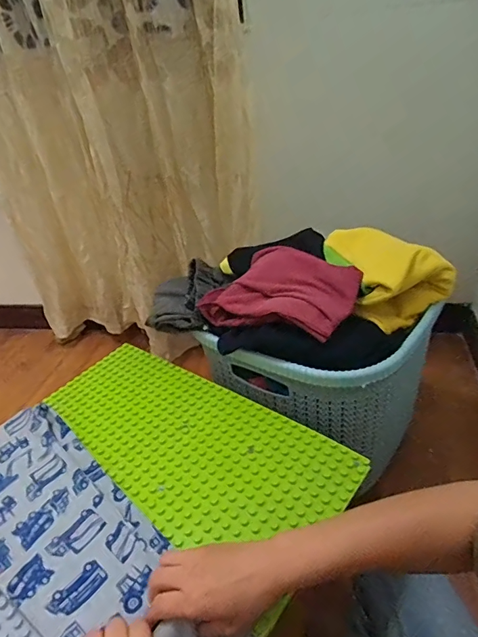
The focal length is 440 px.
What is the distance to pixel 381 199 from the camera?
642 millimetres

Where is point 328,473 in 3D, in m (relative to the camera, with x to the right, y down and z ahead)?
(0.116, 0.200, 0.576)

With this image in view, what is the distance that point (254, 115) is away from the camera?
2.956 feet

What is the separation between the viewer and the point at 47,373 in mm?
1289

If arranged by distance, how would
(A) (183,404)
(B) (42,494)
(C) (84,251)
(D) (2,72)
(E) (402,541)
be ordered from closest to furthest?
(E) (402,541)
(B) (42,494)
(A) (183,404)
(D) (2,72)
(C) (84,251)

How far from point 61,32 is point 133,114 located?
7.68 inches

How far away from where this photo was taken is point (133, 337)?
1.380 meters

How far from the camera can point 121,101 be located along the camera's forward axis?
3.259 feet

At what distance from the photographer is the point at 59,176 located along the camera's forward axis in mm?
1166

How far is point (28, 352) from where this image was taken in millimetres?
1402

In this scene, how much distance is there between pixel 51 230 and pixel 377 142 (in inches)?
38.77

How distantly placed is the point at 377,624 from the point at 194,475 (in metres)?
0.317

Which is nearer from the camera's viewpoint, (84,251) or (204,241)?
(204,241)

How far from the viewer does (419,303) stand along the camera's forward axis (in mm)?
782

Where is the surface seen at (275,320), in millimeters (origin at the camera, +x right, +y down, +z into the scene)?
(57, 4, 692)

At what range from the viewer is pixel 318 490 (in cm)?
55.6

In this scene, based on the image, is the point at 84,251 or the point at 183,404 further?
the point at 84,251

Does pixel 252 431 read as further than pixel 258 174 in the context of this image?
No

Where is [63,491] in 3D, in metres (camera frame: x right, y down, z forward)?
(-0.227, 0.225, 0.578)

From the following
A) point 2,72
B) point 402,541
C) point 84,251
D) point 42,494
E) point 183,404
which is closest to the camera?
point 402,541

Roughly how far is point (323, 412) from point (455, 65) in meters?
0.516

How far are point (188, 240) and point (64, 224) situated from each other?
1.218 feet

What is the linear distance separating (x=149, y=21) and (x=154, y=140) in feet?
0.748
